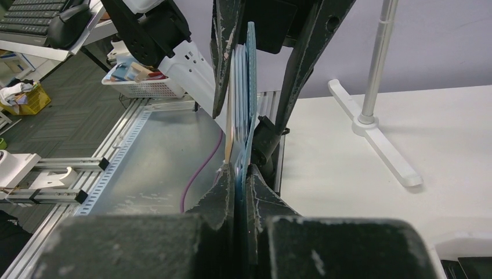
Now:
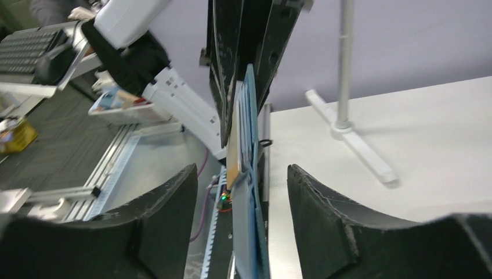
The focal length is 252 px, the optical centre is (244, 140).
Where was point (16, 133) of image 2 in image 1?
[30, 97]
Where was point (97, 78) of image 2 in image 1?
[112, 47]
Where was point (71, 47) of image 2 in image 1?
[87, 9]
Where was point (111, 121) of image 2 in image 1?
[123, 93]
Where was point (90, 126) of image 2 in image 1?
[102, 96]
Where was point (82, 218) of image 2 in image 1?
[89, 189]
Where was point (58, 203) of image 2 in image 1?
[65, 172]
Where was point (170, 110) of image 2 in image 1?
[185, 87]
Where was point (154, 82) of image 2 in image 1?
[171, 54]
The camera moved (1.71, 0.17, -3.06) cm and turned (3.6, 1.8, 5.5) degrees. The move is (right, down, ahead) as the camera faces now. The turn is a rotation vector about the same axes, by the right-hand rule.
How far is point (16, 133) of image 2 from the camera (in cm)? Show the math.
In image 1: (30, 97)
Lens distortion: small
Corrected for the turn = (30, 97) rotated by (-3.6, -1.8, -5.5) degrees = (15, 134)
Shift in x = 15 − 16 = -1 px, too small to triangulate
Depth ≈ 275.3 cm
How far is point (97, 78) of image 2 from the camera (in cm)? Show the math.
In image 1: (112, 47)
Lens distortion: small
Corrected for the turn = (112, 47) rotated by (-3.6, -1.8, -5.5) degrees = (97, 76)
Shift in y = 76 − 78 = -2 px, too small to triangulate
Depth ≈ 127.8 cm
